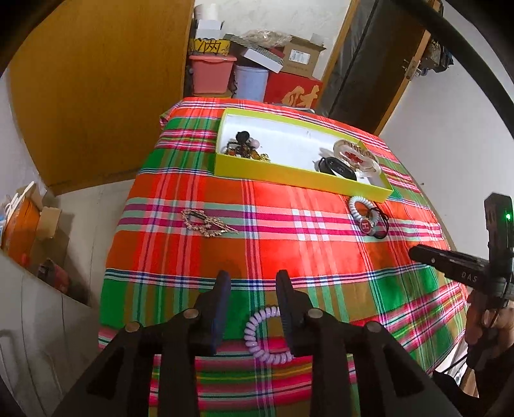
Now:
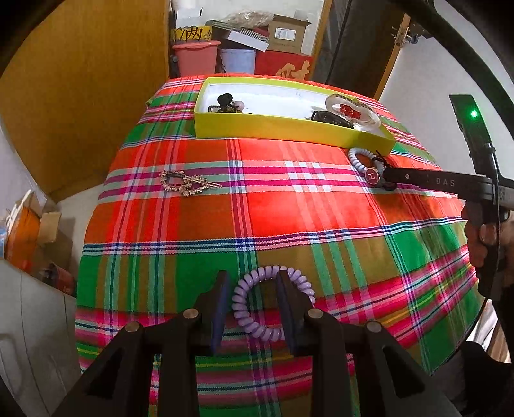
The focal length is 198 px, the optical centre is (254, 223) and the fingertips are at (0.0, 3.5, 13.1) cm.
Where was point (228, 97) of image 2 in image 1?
[245, 135]
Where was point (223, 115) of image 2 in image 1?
[242, 159]
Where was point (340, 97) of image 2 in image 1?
[347, 145]
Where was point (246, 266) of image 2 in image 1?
[255, 305]
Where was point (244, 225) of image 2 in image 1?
[256, 268]
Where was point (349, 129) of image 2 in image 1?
[352, 181]
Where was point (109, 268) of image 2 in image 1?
[136, 295]
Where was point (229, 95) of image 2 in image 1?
[247, 133]
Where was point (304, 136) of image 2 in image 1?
[310, 184]
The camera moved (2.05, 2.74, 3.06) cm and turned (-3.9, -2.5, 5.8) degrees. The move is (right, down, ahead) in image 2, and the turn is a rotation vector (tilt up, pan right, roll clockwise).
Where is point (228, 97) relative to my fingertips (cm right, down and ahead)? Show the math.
Match in image 1: (245, 135)
Lens distortion: too large to triangulate
Depth by eye ~ 22.4 cm
Right of the camera ~ -3.6 cm
Down from the camera ~ -17.0 cm
From the fingertips = (right, down, depth) - fingertips = (-3.6, -17.0, 22.4) - (0.0, 3.5, 13.1) = (-3.6, -20.5, 9.3) cm
Is that point where the fingertips would close? no
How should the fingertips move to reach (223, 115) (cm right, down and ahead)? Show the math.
Match in image 1: (242, 159)
Lens distortion: too large to triangulate
Depth by eye ~ 18.3 cm
Right of the camera ~ -3.3 cm
Down from the camera ~ -11.4 cm
From the fingertips = (right, down, depth) - fingertips = (-3.3, -11.4, 18.3) - (0.0, 3.5, 13.1) = (-3.3, -14.9, 5.2) cm
Is that point where the fingertips would close? no
